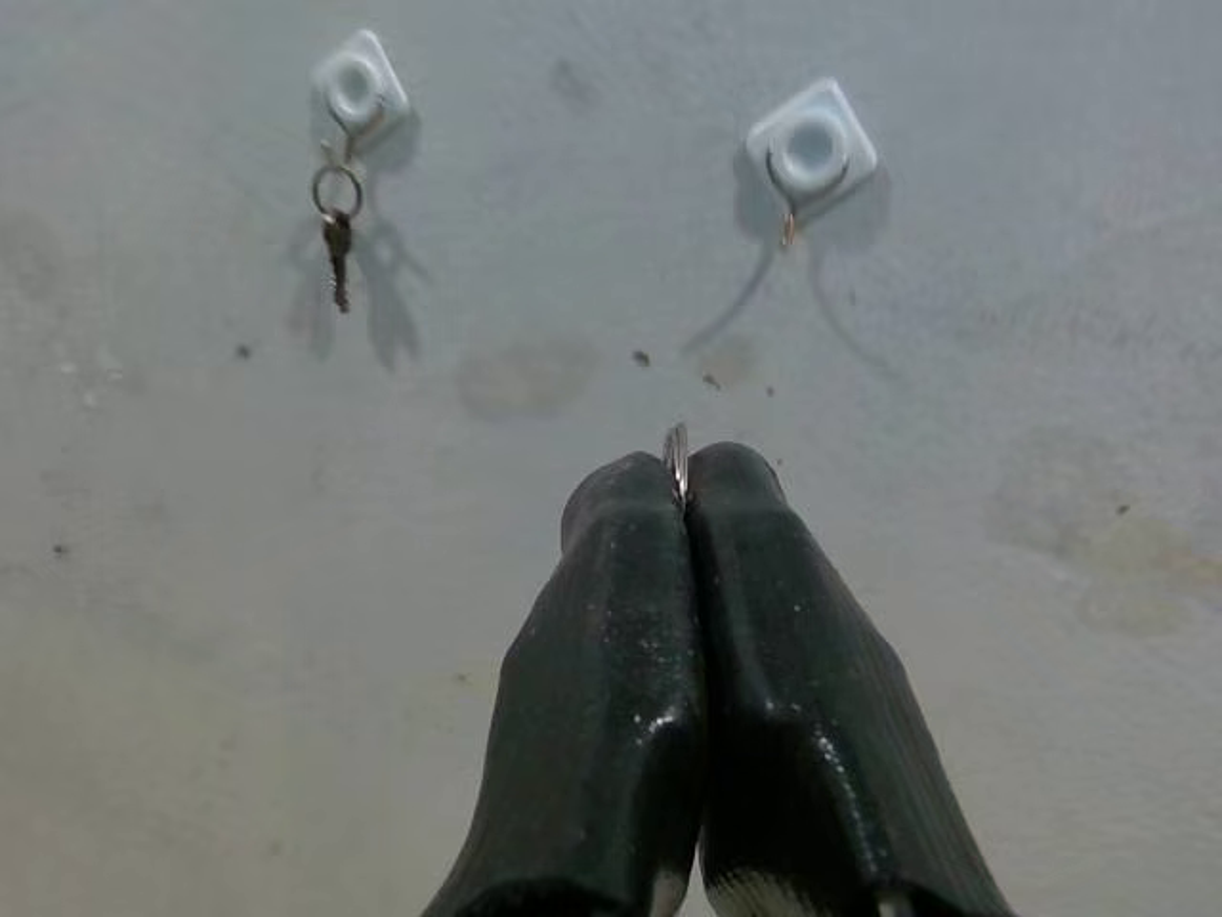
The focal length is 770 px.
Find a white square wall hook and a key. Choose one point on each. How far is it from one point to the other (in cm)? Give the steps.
White square wall hook: pixel (354, 81), depth ≈ 36.9 cm
Key: pixel (337, 224), depth ≈ 39.1 cm
Difference across the image ≈ 6.5 cm
Depth difference = 39.1 - 36.9 = 2.2 cm
Straight-line distance = sqrt(difference across the image^2 + depth difference^2) = sqrt(6.5^2 + 2.2^2) = 6.9 cm
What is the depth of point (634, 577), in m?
0.067
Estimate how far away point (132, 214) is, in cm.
45.1
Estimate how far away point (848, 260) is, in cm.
32.6
